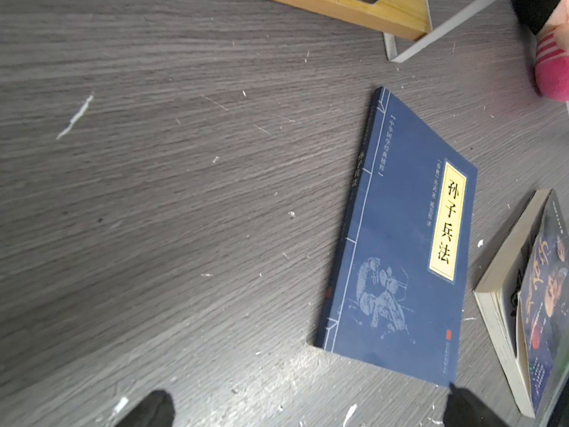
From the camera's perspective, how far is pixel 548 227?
0.357 meters

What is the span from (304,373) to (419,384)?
112mm

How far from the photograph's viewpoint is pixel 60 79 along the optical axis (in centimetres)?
14.5

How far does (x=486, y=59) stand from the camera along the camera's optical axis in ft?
1.198

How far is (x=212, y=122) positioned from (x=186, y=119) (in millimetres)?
14

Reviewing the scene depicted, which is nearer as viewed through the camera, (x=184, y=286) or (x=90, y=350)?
(x=90, y=350)

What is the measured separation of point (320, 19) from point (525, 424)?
0.415 metres

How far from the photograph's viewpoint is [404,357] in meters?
0.219

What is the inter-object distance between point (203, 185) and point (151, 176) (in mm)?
25

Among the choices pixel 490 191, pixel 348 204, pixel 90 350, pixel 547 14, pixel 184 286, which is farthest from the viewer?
pixel 547 14

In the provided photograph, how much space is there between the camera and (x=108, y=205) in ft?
0.485

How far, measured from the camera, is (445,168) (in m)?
0.276

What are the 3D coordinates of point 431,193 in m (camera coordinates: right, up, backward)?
(0.124, 0.016, -0.262)

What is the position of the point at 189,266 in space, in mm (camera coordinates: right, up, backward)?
(-46, -25, -162)

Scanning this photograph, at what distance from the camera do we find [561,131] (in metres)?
0.478

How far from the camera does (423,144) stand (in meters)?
0.265

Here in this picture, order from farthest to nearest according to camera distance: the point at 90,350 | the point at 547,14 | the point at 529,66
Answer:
the point at 529,66 > the point at 547,14 > the point at 90,350

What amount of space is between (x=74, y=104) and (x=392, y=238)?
198 mm

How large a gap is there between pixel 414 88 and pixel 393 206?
0.116 metres

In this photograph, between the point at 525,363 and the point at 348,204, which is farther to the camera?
the point at 525,363

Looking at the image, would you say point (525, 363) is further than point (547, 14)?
No

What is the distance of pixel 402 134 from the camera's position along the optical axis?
0.253 meters

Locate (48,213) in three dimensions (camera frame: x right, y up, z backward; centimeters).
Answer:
(-9.4, 0.0, -13.7)
